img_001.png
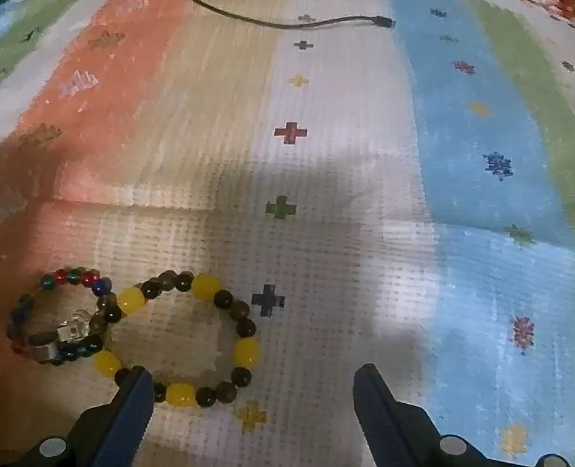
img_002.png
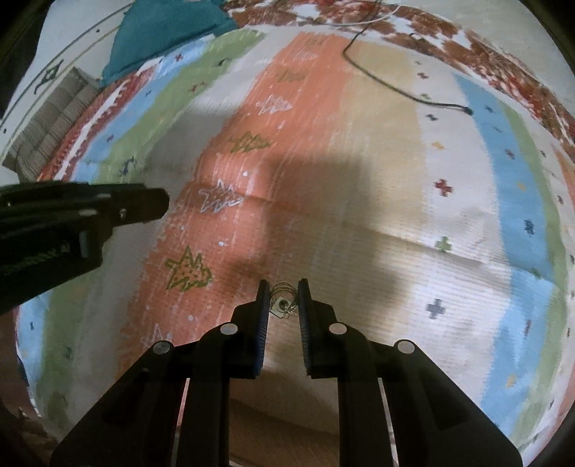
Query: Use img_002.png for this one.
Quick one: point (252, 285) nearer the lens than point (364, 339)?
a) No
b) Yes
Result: a
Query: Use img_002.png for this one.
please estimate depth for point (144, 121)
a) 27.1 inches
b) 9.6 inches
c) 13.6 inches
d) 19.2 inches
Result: b
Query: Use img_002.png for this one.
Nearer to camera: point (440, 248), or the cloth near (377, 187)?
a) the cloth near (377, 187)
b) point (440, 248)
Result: b
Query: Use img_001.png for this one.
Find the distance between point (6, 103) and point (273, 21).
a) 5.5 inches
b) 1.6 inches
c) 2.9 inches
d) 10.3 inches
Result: d
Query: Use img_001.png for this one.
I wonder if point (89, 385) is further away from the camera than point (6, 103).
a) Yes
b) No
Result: b
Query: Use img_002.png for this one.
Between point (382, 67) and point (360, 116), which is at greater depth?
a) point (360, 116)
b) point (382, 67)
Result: b
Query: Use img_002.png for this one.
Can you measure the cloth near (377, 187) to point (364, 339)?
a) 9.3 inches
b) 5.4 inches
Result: b
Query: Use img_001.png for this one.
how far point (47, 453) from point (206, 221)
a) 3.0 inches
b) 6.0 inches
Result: b
